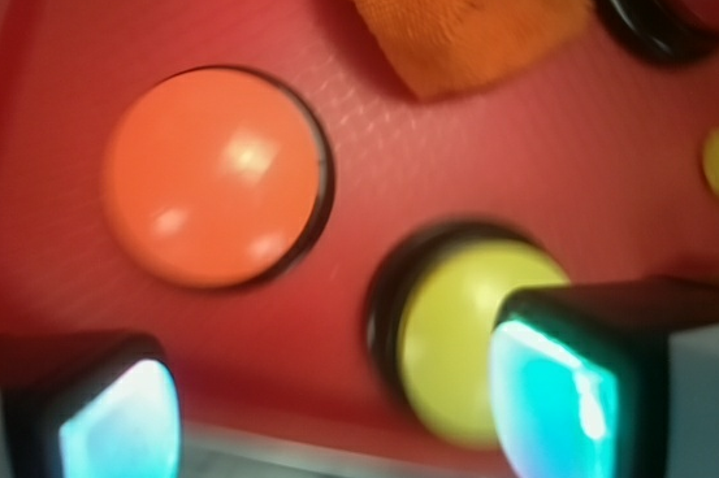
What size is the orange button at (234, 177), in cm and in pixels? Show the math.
Real size ~ 7.4 cm
Edge pixels: (104, 177), (330, 177)
Size in the image = 330 - 104 = 226 px
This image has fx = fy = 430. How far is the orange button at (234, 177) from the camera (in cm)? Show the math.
Distance from the camera = focal length * real size / size in the image = 430 * 7.4 / 226 = 14.1 cm
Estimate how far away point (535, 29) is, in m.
0.166
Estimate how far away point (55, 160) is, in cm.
16.3
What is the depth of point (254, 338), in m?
0.171
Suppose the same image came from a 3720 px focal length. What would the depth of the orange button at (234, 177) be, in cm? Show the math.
Distance from the camera = focal length * real size / size in the image = 3720 * 7.4 / 226 = 121.8 cm
